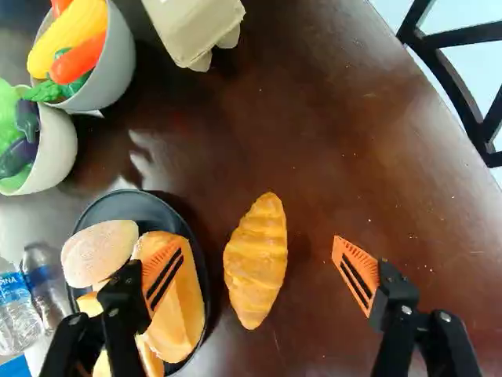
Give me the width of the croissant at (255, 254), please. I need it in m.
0.063
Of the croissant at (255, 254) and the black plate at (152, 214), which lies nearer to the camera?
croissant
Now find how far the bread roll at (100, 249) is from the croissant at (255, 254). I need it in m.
0.193
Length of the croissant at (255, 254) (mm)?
129
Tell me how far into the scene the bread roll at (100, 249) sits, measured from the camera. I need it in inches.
8.8
